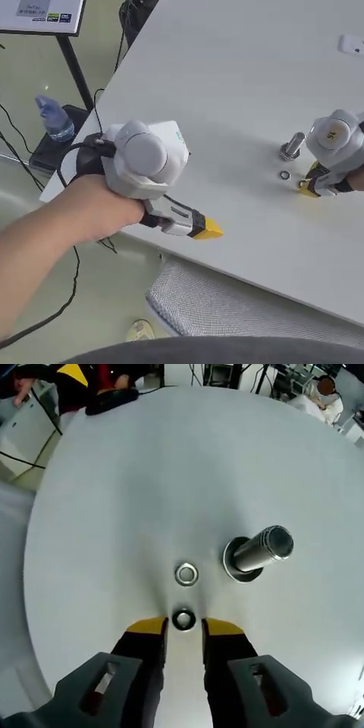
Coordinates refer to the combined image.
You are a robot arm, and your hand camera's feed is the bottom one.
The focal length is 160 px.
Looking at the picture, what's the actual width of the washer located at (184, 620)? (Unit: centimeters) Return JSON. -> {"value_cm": 1.9}
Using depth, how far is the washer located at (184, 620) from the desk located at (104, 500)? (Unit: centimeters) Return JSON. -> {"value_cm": 13.6}
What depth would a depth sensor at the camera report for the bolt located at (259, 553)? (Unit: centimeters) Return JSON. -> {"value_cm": 7.8}
